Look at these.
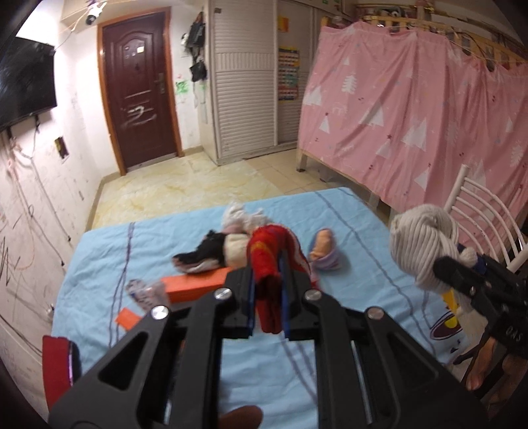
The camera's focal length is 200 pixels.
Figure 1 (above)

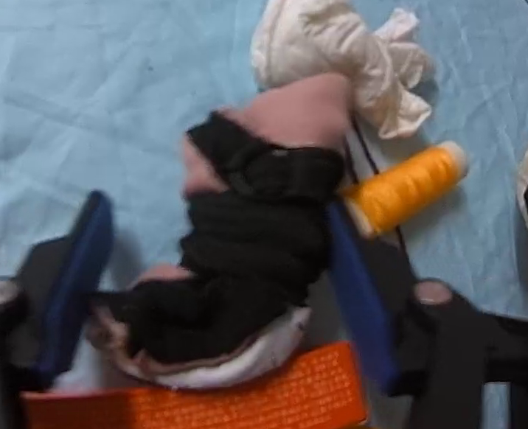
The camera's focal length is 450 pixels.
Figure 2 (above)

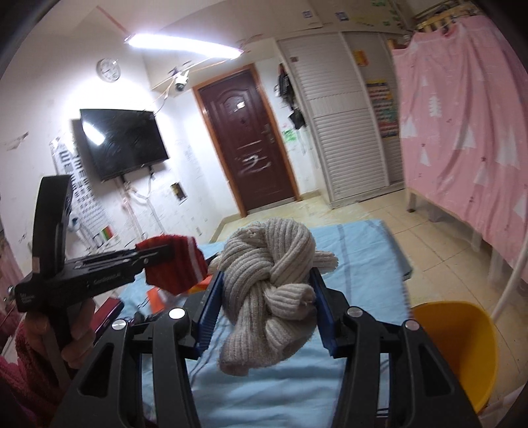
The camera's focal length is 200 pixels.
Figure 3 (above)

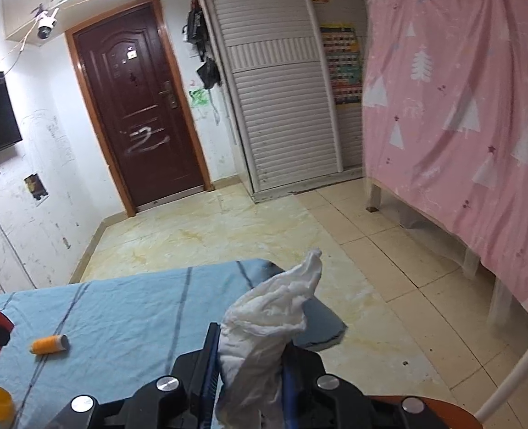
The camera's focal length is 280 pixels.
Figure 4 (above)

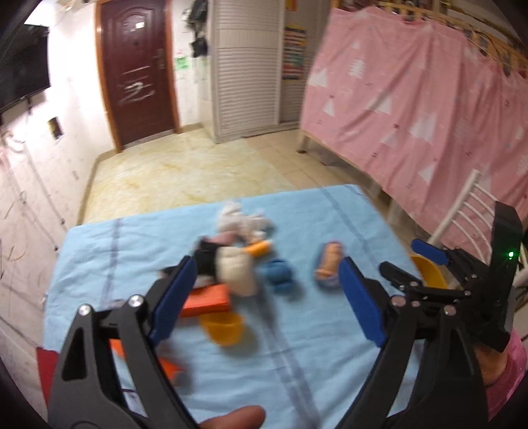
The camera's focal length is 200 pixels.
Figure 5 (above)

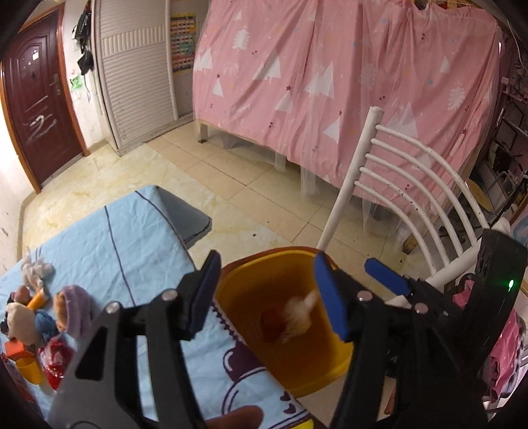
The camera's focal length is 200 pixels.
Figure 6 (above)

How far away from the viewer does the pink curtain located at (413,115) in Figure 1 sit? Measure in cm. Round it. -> 98 centimetres.
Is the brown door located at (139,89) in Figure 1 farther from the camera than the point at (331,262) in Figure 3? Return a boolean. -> True
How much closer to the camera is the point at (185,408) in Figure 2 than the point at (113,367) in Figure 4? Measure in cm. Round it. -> 9 centimetres.
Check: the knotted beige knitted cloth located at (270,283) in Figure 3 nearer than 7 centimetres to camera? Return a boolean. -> False
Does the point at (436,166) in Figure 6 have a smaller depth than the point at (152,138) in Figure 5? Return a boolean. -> True
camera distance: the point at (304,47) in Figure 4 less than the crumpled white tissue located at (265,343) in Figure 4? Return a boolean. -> False
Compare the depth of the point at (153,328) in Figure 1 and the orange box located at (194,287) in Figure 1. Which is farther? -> The orange box located at (194,287) in Figure 1.
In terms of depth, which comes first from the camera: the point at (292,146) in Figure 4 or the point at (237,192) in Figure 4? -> The point at (292,146) in Figure 4.
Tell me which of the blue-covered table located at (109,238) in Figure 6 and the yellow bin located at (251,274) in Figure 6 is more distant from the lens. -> The yellow bin.
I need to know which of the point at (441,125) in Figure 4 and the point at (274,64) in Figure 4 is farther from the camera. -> The point at (274,64) in Figure 4.
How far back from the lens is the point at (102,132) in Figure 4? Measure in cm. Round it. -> 223 centimetres.
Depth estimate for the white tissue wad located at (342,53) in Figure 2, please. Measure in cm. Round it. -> 14 centimetres.
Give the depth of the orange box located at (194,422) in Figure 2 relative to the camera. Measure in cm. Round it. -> 10 centimetres.
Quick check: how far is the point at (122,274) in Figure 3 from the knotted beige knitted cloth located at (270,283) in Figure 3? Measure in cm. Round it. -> 11 centimetres.
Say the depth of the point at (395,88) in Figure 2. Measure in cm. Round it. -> 15 centimetres.
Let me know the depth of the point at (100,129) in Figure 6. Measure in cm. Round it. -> 167 centimetres.
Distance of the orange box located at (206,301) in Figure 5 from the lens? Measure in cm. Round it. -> 19 centimetres.
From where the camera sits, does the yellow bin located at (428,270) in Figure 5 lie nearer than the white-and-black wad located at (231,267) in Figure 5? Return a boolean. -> False
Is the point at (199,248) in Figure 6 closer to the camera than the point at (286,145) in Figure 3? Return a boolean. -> True
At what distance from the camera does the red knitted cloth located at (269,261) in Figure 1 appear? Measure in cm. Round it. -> 9 centimetres.
